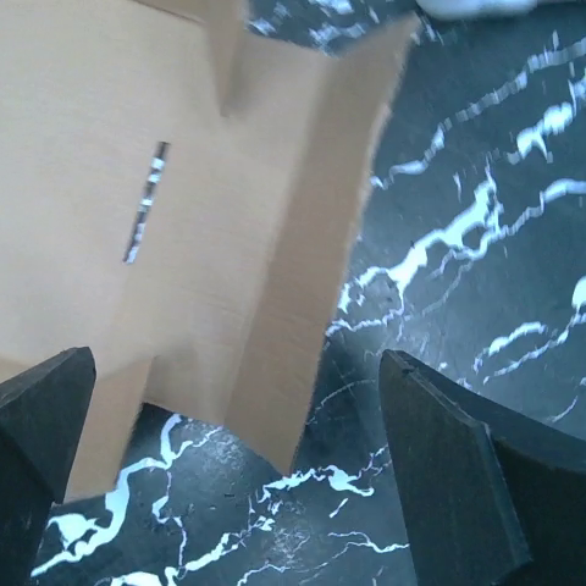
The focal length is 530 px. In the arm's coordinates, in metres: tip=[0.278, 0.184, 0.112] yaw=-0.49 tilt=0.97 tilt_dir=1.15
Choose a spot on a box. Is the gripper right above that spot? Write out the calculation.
Box: pixel (51, 176)
Where the gripper would land: (259, 356)
Offset right in the picture ≈ -0.100 m
Offset up in the picture ≈ 0.087 m
Picture right, in the arm's axes = (cos(yaw), sin(yaw)) = (cos(-0.49), sin(-0.49)) = (0.882, -0.471)
Picture up, in the arm's axes = (-sin(yaw), cos(yaw)) = (0.471, 0.882)
Move = offset right × picture right + offset up × picture up = -0.100 × (0.882, -0.471) + 0.087 × (0.471, 0.882) = (-0.047, 0.124) m
Goal = tip + move = (0.278, 0.184) + (-0.047, 0.124) = (0.231, 0.308) m
Length of the move = √((-0.047)² + 0.124²) = 0.133 m
Lined up (within 0.02 m)? 0.133 ≥ 0.02, so no
